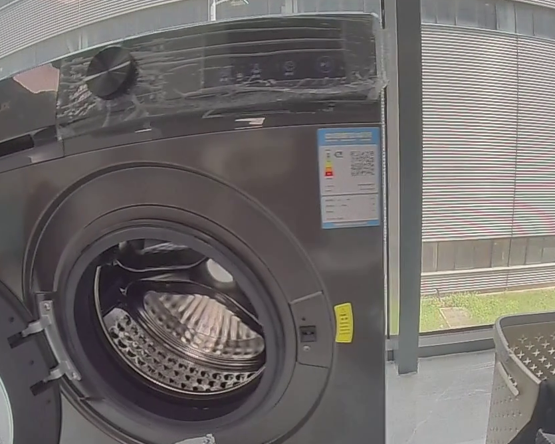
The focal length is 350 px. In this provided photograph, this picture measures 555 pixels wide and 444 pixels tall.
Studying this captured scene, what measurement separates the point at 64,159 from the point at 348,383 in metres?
0.46

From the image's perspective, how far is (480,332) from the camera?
1.04 m

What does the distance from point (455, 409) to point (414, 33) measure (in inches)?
40.01

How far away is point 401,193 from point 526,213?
1.661 feet

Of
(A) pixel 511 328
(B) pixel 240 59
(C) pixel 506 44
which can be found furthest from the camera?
(C) pixel 506 44

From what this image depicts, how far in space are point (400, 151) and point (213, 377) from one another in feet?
2.25

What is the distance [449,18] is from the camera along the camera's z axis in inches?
34.18

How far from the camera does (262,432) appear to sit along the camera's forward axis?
468mm

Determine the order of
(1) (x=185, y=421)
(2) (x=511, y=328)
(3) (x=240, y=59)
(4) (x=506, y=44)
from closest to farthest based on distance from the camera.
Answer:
(3) (x=240, y=59) → (1) (x=185, y=421) → (2) (x=511, y=328) → (4) (x=506, y=44)

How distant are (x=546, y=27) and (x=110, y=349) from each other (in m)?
1.43

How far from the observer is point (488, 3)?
83.8cm

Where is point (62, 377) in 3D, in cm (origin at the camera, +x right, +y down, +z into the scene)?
(-35.9, 23.3, 49.8)

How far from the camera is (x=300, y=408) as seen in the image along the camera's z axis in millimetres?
449

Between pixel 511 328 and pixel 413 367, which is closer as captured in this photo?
pixel 511 328

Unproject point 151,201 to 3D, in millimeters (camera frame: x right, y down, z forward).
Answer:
(-149, -26, 415)

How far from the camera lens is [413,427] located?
74.4cm

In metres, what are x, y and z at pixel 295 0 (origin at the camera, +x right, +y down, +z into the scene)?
(0.024, -0.649, 0.944)

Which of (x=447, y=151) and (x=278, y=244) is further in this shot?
(x=447, y=151)

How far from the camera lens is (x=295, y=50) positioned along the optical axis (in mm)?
352

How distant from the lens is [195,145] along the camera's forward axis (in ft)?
1.27

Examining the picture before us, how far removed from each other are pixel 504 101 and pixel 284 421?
106.1cm

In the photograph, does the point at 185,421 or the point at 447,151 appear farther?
the point at 447,151

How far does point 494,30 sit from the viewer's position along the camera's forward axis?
85.6 cm
